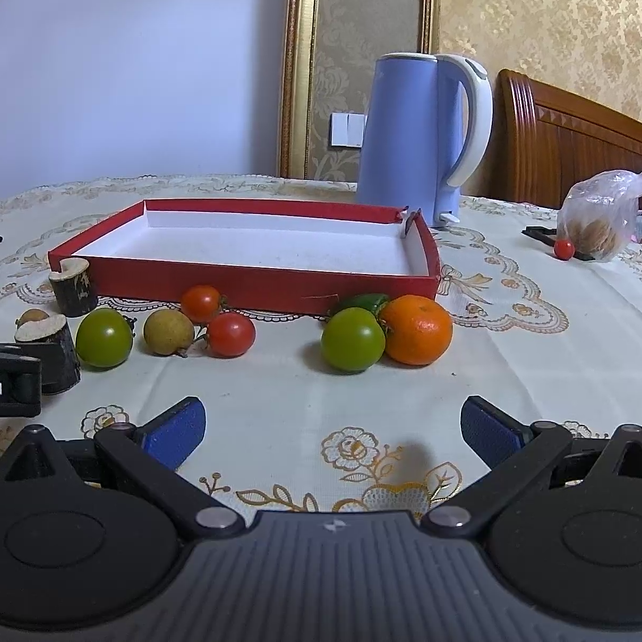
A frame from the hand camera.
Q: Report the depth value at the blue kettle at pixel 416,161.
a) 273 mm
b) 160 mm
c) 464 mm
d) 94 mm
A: c)
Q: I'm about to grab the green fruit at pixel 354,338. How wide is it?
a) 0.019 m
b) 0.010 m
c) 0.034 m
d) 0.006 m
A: c)
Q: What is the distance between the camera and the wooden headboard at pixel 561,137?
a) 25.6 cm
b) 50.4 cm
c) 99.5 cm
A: c)
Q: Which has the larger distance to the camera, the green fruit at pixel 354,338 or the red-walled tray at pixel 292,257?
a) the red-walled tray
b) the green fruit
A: a)
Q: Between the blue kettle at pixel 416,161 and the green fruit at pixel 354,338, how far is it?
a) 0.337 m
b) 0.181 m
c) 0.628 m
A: a)
